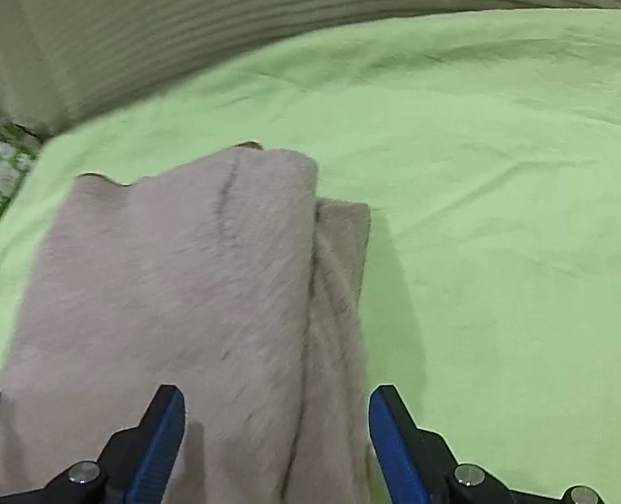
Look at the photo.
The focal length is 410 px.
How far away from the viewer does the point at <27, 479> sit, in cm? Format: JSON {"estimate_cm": 14.0}
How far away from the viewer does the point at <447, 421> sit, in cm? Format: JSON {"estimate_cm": 16.1}
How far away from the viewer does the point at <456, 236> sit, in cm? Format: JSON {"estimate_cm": 20.5}
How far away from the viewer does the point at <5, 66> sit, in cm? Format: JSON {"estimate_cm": 33.3}
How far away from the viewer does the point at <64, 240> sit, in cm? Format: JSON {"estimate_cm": 23.8}
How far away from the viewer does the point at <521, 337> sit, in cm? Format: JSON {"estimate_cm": 16.9}
